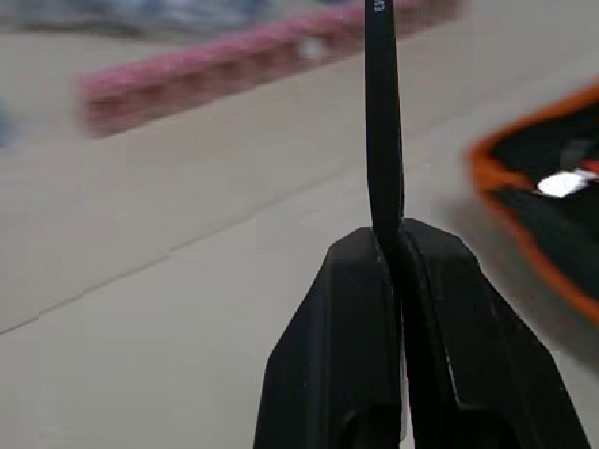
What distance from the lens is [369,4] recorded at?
4.19 inches

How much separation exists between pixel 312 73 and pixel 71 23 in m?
0.178

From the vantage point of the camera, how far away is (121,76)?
0.291m

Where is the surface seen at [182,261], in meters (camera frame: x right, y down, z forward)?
(-0.050, 0.015, 0.232)

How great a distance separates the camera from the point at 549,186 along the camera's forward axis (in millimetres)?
233

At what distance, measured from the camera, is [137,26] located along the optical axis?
36.4 cm

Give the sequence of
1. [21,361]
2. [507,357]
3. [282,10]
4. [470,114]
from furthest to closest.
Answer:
[282,10], [470,114], [21,361], [507,357]

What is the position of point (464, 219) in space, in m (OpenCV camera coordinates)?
(0.073, -0.002, 0.234)

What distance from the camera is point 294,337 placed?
0.069 meters

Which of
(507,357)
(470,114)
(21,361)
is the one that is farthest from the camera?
(470,114)

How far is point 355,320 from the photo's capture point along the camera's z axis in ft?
0.216

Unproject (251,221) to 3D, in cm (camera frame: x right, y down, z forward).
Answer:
(-2.2, -0.2, 24.8)

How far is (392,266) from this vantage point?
0.088 meters

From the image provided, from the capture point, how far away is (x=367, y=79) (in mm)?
101

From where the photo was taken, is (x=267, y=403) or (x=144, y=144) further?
(x=144, y=144)

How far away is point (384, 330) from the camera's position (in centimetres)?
6.4

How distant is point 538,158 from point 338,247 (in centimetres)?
19.9

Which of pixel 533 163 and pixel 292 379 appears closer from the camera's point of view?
pixel 292 379

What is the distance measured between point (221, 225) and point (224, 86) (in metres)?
0.112

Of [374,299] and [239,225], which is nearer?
[374,299]

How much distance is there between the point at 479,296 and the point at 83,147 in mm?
275
